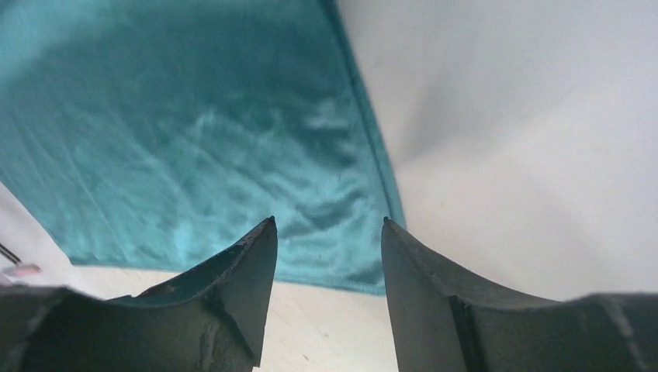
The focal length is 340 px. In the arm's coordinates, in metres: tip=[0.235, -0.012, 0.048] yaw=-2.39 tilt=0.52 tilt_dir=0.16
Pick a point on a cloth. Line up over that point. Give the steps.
Cloth: at (188, 125)
Going straight down, the gripper lands at: (360, 179)
Offset right in the picture ≈ -0.116 m
Offset up in the picture ≈ 0.010 m
Picture right, in the arm's axes = (cos(yaw), sin(yaw)) = (cos(-2.39), sin(-2.39)) = (-0.731, -0.683)
Picture up, in the arm's axes = (-sin(yaw), cos(yaw)) = (0.683, -0.731)
Move = offset right · picture right + offset up · picture up = -0.116 · (-0.731, -0.683) + 0.010 · (0.683, -0.731) = (0.092, 0.072) m
Goal = tip + move = (0.235, -0.012) + (0.092, 0.072) = (0.327, 0.060) m
Length of the move = √(0.092² + 0.072²) = 0.117 m
Lined up before the move (within 0.02 m)? 0.117 ≥ 0.02, so no
